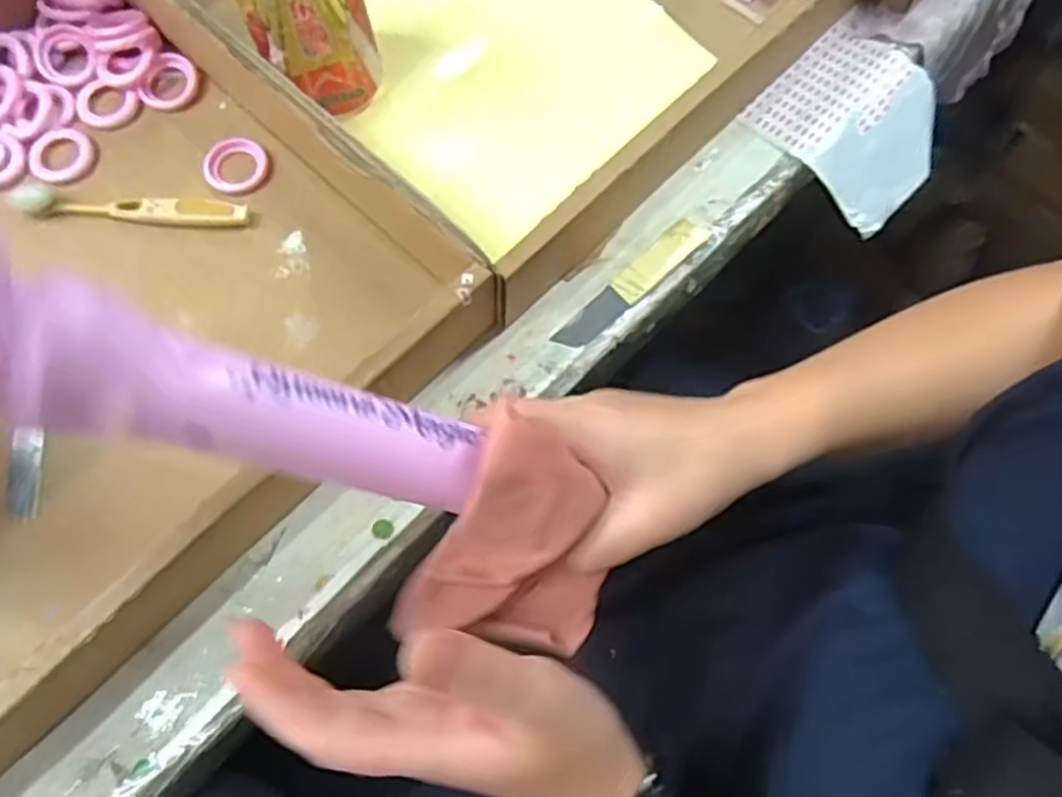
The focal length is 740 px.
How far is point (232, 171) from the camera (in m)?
0.443
